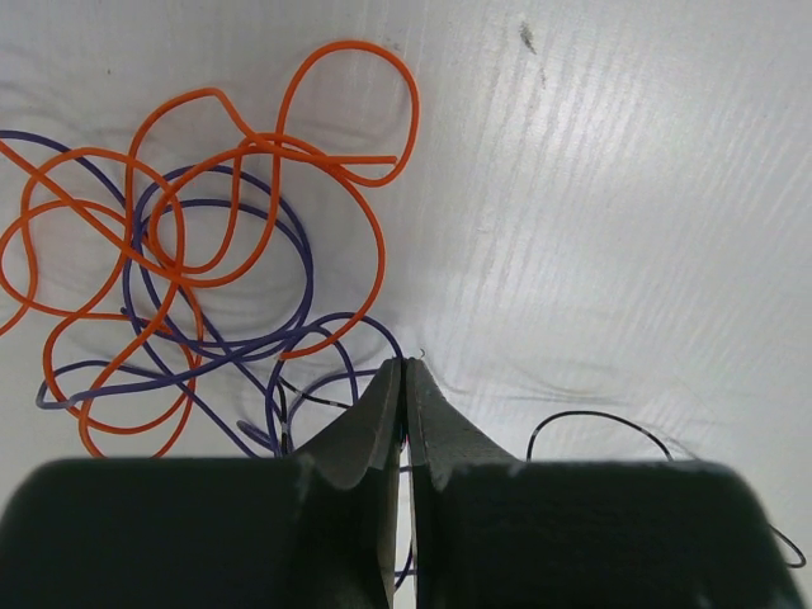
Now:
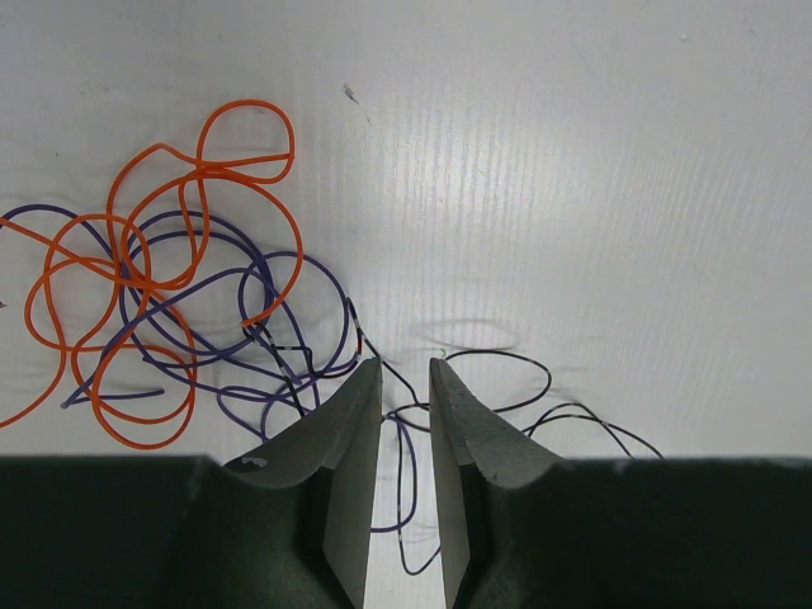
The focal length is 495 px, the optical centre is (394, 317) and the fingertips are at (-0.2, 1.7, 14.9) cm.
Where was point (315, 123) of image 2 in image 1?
[464, 77]
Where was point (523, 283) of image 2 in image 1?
[674, 329]
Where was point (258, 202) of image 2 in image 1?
[339, 194]
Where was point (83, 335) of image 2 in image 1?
[70, 301]
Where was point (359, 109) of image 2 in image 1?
[534, 62]
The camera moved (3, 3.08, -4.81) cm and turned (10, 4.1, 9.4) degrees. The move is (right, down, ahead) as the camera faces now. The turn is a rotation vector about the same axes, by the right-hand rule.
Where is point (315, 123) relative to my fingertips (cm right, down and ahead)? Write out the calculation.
Same point in image 1: (464, 77)
Lens distortion: small
Without the rotation = (464, 77) rotated by (-10, -4.1, -9.4) degrees = (394, 172)
Disparity in x = 394 − 315 = 79 px
Pixels from centre = 394 − 394 = 0 px
Depth = (focal length × move right − pixels from centre × move ahead) / disparity = (495 × 3 − 0 × (-4.81)) / 79 = (1485 − 0) / 79 = 1485 / 79 = 18.8 cm
Right of the camera = (x − centre x) × depth / focal length = (315 − 394) × 18.8 / 495 = -3.0 cm
Down from the camera = (y − centre y) × depth / focal length = (123 − 317) × 18.8 / 495 = -7.4 cm
From the fingertips = (right, down, depth) − fingertips = (-3.0, -7.4, 18.8) − (-0.2, 1.7, 14.9) = (-2.8, -9.1, 3.9) cm
Between the fingers? no
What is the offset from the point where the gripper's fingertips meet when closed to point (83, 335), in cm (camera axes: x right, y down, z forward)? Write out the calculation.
Same point in image 1: (70, 301)
Lens distortion: small
Without the rotation = (70, 301) rotated by (-10, -4.1, -9.4) degrees = (19, 449)
Disparity in y = 449 − 335 = 114 px
Pixels from centre = 449 − 317 = 132 px
Depth = (focal length × move down − pixels from centre × move ahead) / disparity = (495 × 3.08 − 132 × (-4.81)) / 114 = (1524.6 − (-634.92)) / 114 = 2159.52 / 114 = 18.9 cm
Right of the camera = (x − centre x) × depth / focal length = (83 − 394) × 18.9 / 495 = -11.9 cm
Down from the camera = (y − centre y) × depth / focal length = (335 − 317) × 18.9 / 495 = 0.7 cm
From the fingertips = (right, down, depth) − fingertips = (-11.9, 0.7, 18.9) − (-0.2, 1.7, 14.9) = (-11.7, -1.0, 4.0) cm
Between the fingers? no
